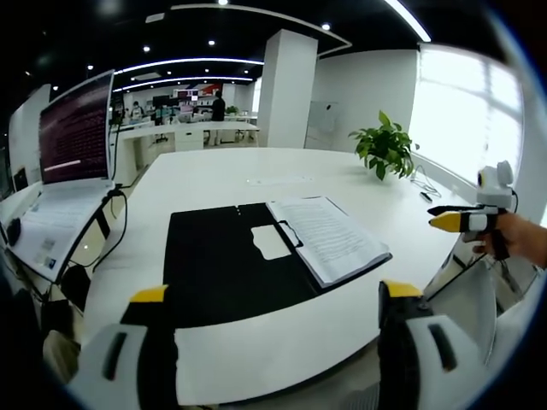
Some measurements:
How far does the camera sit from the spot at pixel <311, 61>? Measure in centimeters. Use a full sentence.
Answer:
The range from the camera to the spot at pixel <311, 61> is 232.0 cm.
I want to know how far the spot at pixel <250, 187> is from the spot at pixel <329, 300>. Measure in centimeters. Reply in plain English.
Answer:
Straight-line distance, the spot at pixel <250, 187> to the spot at pixel <329, 300>: 45.2 cm.
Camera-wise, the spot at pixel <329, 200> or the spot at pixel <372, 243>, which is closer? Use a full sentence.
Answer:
For the spot at pixel <329, 200> versus the spot at pixel <372, 243>, closer to the camera is the spot at pixel <372, 243>.
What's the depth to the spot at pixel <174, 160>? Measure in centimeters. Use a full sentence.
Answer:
The range from the camera to the spot at pixel <174, 160> is 83.6 cm.
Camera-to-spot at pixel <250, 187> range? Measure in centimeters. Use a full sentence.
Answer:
From the look of it, the spot at pixel <250, 187> is 61.8 cm from the camera.
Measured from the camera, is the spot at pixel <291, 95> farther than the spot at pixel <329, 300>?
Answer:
yep
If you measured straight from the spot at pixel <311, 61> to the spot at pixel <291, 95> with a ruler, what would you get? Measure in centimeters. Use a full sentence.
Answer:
In the real scene, the spot at pixel <311, 61> and the spot at pixel <291, 95> are separated by 77.9 cm, point to point.
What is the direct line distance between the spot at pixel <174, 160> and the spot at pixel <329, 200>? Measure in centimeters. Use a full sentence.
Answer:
The distance of the spot at pixel <174, 160> from the spot at pixel <329, 200> is about 79.3 cm.
